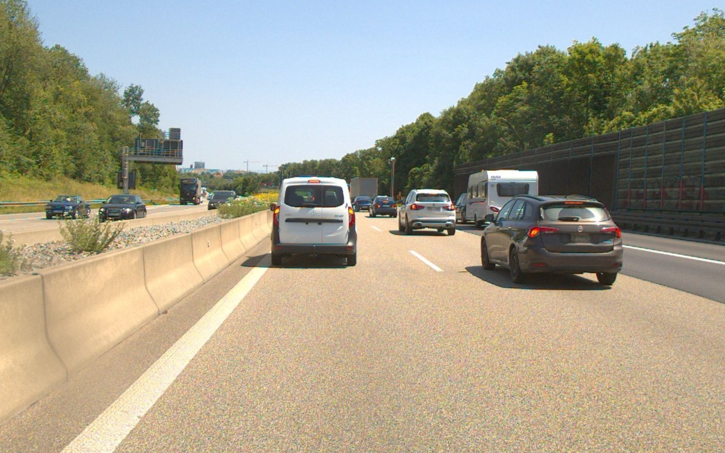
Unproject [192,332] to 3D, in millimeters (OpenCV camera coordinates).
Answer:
(-1787, 1064, 8700)

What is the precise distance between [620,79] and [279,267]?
5312 centimetres

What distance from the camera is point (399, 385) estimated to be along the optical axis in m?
6.41

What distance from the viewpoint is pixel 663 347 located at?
8.22 metres

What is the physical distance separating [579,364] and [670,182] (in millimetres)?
32492

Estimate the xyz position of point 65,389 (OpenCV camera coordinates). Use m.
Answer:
(-2.20, 1.15, 6.10)

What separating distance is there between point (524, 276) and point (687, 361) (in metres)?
6.41

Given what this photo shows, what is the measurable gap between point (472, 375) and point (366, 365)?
36.7 inches

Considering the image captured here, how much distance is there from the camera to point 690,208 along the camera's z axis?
35269 mm

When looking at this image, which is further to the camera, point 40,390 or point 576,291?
point 576,291

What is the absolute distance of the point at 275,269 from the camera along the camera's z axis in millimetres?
15697

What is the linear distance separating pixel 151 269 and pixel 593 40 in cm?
6276

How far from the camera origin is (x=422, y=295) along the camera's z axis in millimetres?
12040

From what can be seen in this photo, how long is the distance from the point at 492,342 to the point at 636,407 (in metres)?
2.47

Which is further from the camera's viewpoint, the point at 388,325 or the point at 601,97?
the point at 601,97

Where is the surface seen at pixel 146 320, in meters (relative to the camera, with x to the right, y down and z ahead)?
(-2.41, 1.00, 9.21)

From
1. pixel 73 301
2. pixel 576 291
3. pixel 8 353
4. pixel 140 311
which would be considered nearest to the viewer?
pixel 8 353

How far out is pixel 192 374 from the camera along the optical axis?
263 inches

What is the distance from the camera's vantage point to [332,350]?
7886mm

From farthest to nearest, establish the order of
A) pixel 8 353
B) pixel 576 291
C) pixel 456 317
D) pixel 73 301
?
1. pixel 576 291
2. pixel 456 317
3. pixel 73 301
4. pixel 8 353

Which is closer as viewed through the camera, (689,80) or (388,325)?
(388,325)

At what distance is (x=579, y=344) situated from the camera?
836cm

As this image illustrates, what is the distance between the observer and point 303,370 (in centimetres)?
692
